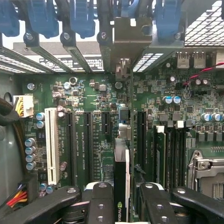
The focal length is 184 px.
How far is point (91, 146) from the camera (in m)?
0.215
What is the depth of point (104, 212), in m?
0.081
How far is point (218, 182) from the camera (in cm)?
22.0
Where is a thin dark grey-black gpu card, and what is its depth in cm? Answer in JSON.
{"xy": [121, 177], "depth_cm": 13.7}
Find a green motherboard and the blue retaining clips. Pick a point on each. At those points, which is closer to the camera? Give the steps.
Green motherboard: pixel (82, 93), depth: about 21.1 cm
Blue retaining clips: pixel (82, 19), depth: about 8.8 cm
Comparison: 8.8 < 21.1
Answer: blue retaining clips
